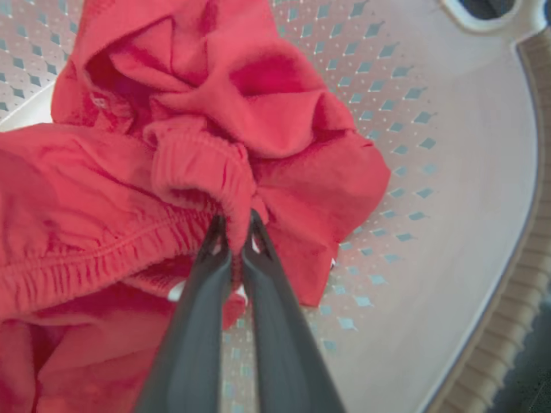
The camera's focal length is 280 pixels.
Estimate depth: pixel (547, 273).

9.2 cm

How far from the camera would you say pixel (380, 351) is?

11.1 cm

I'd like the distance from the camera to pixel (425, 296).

11.4 cm

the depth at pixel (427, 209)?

13.3 cm

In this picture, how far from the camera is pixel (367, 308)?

12.7 cm

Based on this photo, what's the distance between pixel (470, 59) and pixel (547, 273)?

8.1 cm

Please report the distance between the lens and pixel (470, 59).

11.3 cm

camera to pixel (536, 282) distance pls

9.3 cm

